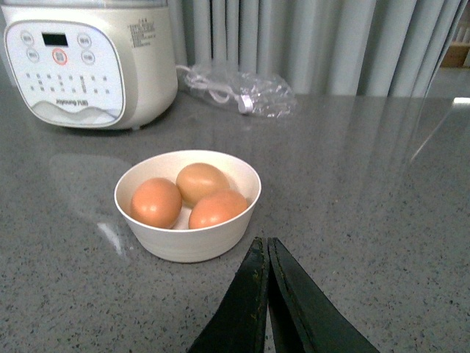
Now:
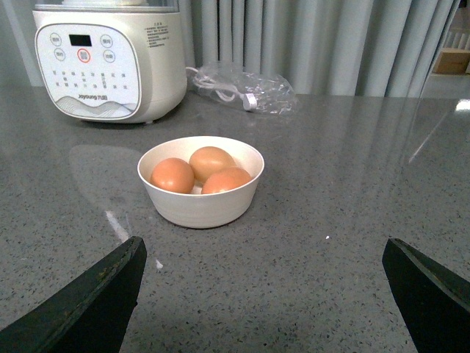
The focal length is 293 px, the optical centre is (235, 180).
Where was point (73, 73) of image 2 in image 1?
[48, 76]
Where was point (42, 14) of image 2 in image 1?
[11, 10]
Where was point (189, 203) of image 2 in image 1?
[175, 239]
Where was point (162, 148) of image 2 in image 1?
[145, 166]
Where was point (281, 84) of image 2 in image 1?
[279, 85]
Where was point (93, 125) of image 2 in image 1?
[74, 132]
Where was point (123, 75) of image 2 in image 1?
[105, 78]
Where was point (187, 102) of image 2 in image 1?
[178, 104]
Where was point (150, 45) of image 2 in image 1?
[135, 44]
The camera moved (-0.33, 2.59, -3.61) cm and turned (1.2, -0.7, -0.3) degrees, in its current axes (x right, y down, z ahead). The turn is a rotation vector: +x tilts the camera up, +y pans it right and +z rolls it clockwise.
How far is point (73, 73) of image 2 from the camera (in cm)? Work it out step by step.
Match in image 1: (48, 76)
Lens distortion: small
With the camera's turn undone = (48, 76) rotated by (-1.2, 0.7, 0.3) degrees = (55, 83)
Parallax in x = 55 - 73 = -18 px
Pixels from centre = 55 - 235 = -180 px
Depth = (focal length × move right - pixels from centre × move ahead) / parallax = (293 × (-0.33) - (-180) × (-3.61)) / (-18) = (-96.69 - 649.8) / (-18) = -746.49 / (-18) = 41.5 cm
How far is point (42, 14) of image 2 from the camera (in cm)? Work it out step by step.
Match in image 1: (11, 10)
Lens distortion: small
With the camera's turn undone = (11, 10) rotated by (-1.2, 0.7, 0.3) degrees = (20, 18)
Parallax in x = 20 - 42 = -22 px
Pixels from centre = 20 - 235 = -215 px
Depth = (focal length × move right - pixels from centre × move ahead) / parallax = (293 × (-0.33) - (-215) × (-3.61)) / (-22) = (-96.69 - 776.15) / (-22) = -872.84 / (-22) = 39.7 cm
